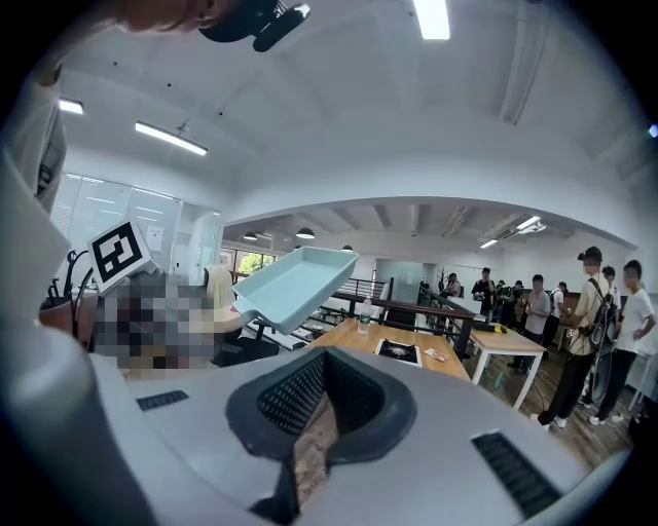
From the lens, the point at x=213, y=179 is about 2.77m away.
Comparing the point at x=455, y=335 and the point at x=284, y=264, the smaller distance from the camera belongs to the point at x=284, y=264.
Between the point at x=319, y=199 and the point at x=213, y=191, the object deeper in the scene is the point at x=213, y=191.
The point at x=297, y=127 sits 2.18m from the camera.
